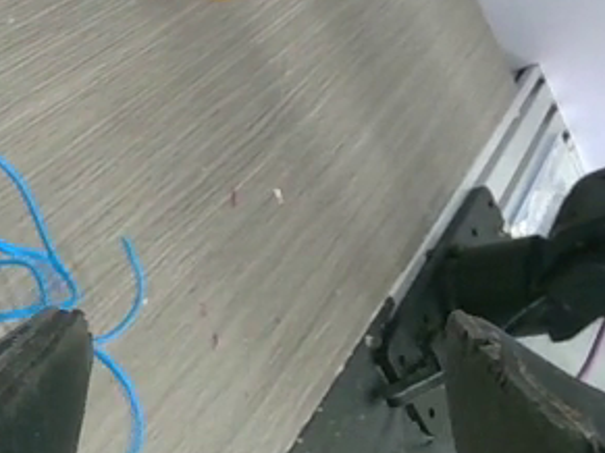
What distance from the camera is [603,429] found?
0.289 ft

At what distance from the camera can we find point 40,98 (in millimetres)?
326

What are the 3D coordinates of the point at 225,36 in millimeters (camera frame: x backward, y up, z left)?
(-424, 99, 40)

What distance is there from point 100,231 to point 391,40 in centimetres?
29.7

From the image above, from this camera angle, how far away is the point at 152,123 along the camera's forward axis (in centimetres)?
37.1

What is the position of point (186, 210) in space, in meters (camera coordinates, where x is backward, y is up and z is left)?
(-0.375, 0.007, 0.054)

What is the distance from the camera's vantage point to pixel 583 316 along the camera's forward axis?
0.456 metres

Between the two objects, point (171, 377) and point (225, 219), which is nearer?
point (171, 377)

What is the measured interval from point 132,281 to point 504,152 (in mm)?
408

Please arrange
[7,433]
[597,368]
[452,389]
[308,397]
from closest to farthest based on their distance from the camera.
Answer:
[7,433] → [452,389] → [308,397] → [597,368]

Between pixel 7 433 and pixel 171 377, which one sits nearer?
pixel 7 433

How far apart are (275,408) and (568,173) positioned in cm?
46.3

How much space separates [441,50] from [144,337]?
1.219 ft

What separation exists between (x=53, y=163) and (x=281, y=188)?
141 millimetres

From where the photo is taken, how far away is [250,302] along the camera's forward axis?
39.6cm

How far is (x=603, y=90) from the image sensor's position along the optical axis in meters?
0.747

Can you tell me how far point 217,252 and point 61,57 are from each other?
0.371 feet

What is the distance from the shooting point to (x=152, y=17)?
1.266ft

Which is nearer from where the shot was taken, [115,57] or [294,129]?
[115,57]

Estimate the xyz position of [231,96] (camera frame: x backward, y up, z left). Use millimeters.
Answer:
(-417, 66, 36)

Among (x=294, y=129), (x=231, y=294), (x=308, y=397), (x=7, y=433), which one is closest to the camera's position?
(x=7, y=433)

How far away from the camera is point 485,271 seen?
50.1cm

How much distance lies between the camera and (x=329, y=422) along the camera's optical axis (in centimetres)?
42.3
